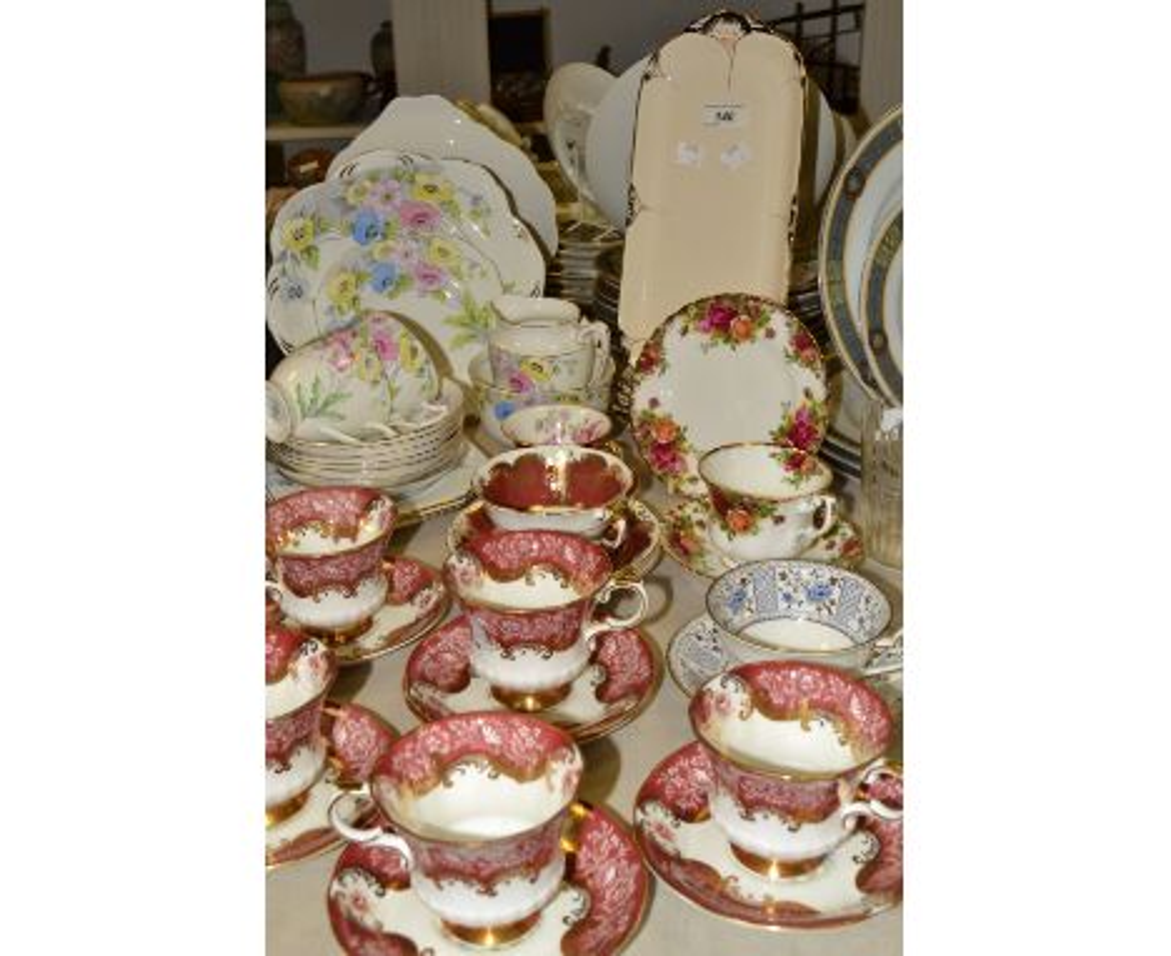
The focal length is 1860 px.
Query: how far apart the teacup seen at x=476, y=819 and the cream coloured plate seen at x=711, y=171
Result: 60.1cm
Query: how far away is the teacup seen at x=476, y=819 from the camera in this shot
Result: 90.4cm
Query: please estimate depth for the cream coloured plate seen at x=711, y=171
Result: 133.9cm
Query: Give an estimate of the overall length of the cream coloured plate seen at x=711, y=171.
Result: 24.2cm
